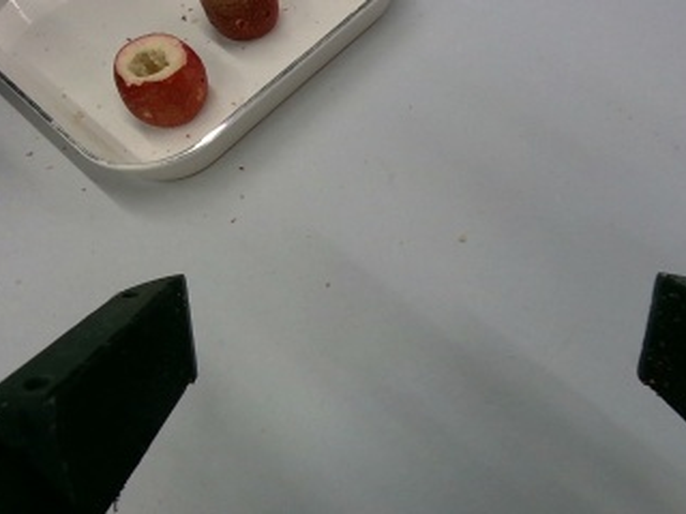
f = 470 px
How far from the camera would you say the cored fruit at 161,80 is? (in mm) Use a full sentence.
From where the picture was taken, the cored fruit at 161,80 is about 158 millimeters away.
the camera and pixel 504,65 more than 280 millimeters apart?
No.
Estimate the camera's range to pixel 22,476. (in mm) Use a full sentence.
The range from the camera to pixel 22,476 is 58 millimeters.
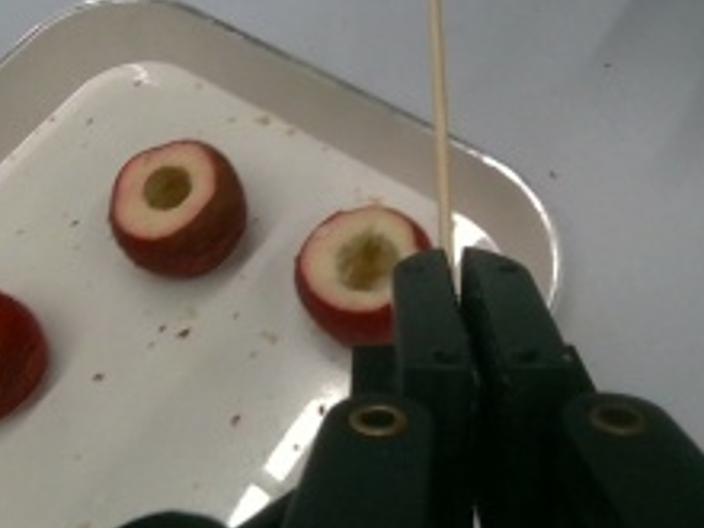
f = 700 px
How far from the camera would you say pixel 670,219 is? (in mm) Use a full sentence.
From where the picture was taken, pixel 670,219 is about 168 millimeters away.
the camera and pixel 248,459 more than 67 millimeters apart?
Yes.
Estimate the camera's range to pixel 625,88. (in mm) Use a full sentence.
The range from the camera to pixel 625,88 is 188 millimeters.
